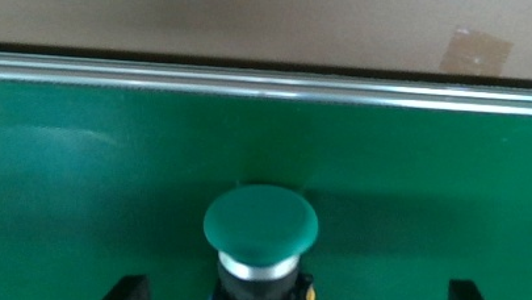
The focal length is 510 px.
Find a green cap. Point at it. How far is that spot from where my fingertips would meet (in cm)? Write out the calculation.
Where the fingertips would meet: at (303, 292), depth ≈ 16.4 cm
Green cap: at (262, 224), depth ≈ 17.0 cm
Forward = object depth - fingertip depth = 17.0 - 16.4 = 0.6 cm
Right of the fingertips ≈ -1.4 cm
Down from the fingertips ≈ -2.1 cm
Straight-line distance = sqrt(forward^2 + right^2 + down^2) = sqrt(0.6^2 + (-1.4)^2 + (-2.1)^2) = 2.6 cm
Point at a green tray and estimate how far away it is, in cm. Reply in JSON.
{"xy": [68, 176], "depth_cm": 18.2}
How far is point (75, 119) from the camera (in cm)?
17.5
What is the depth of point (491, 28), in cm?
23.7
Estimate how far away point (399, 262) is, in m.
0.196
